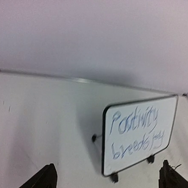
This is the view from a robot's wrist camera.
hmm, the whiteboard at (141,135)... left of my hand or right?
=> Right
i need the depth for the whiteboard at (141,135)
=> Approximately 40.0 cm
